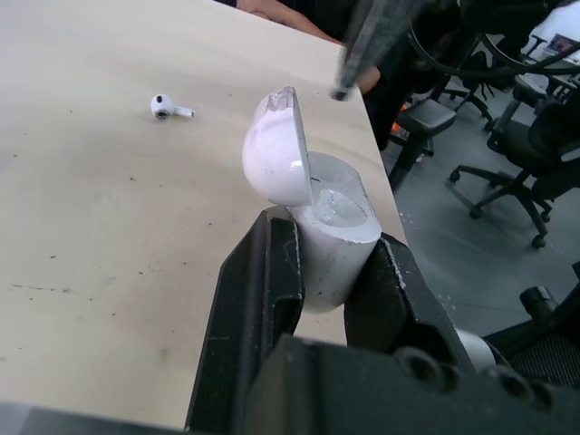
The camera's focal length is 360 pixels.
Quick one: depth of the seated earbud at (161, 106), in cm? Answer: 26.2cm
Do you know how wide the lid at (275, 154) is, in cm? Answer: 1.3cm
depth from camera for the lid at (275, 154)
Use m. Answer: 0.072m
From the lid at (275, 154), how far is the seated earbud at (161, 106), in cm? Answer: 22.2cm
